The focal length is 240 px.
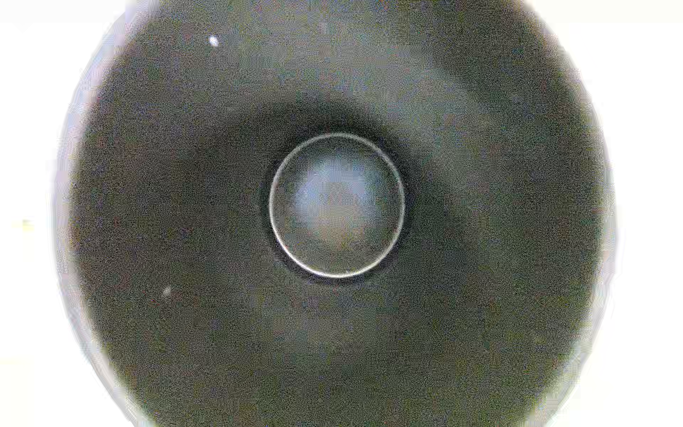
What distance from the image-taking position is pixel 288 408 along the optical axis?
7.5cm

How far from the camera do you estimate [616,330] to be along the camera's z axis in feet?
0.492

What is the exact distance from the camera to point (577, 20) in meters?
0.136

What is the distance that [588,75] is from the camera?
0.455 feet

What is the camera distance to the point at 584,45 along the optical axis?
13.7cm

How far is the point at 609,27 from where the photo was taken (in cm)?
13.6

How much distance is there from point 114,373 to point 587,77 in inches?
9.46

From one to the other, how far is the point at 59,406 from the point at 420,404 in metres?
0.229

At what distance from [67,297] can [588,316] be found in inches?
4.96

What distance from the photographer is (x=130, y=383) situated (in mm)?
58

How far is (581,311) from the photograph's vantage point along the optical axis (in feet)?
0.199

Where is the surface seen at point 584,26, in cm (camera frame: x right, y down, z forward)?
(13.9, -9.9, 13.6)

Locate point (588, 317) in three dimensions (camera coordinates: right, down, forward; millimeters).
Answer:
(62, 25, 60)

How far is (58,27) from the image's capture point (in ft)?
0.450

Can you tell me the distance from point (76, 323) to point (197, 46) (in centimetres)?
6.7

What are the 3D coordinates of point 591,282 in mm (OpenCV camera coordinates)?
(64, 17, 61)
